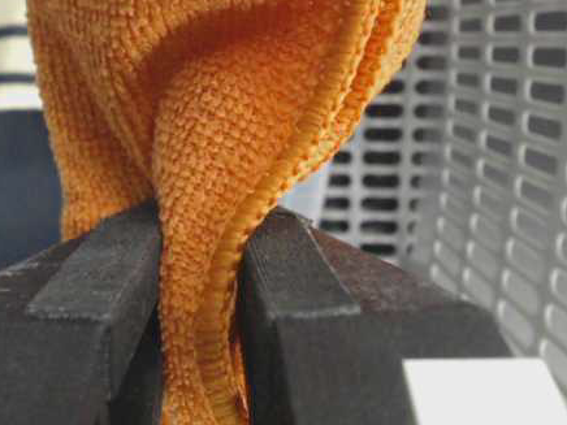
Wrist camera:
The depth of pixel (375, 246) is 46.9 cm.
From the lens, pixel (441, 46) is about 43.7 cm away.
From the camera, pixel (431, 168) is more distant than pixel (503, 165) by 7.3 cm.
Pixel (432, 124) lies at roughly 44.9 cm from the camera.
As far as I can tell, pixel (333, 224) is 46.3 cm from the camera.
